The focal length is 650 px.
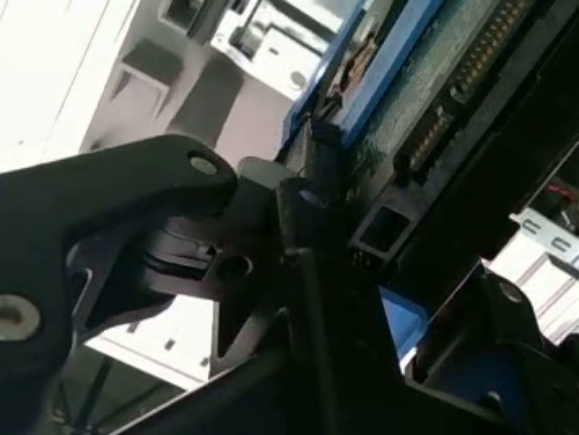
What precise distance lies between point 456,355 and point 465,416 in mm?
32

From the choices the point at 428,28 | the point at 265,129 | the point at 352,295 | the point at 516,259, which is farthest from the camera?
the point at 516,259

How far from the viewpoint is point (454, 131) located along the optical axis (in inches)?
4.58

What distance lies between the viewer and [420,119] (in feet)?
0.392

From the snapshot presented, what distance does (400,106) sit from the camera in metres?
0.133

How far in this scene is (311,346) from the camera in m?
0.084

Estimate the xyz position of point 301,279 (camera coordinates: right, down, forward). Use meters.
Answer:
(0.002, 0.009, 0.095)

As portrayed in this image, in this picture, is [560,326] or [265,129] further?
[560,326]

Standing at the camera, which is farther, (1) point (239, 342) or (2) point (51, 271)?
(1) point (239, 342)

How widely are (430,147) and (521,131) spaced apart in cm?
1.7

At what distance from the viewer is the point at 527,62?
0.352 ft

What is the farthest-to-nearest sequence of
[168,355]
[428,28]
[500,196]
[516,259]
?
[168,355] → [516,259] → [428,28] → [500,196]

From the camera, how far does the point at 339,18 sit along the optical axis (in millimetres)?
317

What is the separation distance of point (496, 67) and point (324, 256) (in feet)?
0.150

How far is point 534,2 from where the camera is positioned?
0.104 meters

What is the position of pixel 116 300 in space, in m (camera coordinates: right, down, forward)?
(-0.028, 0.014, 0.108)

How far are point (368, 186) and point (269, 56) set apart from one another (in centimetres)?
20.2

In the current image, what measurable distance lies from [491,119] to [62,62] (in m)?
0.461

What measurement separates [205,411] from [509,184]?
0.071 m

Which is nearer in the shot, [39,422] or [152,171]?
[39,422]

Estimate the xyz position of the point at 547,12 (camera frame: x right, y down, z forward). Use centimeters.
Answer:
(4.3, -3.4, 10.4)

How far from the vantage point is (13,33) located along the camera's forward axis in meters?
0.500

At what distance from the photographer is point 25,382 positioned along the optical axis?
0.069m
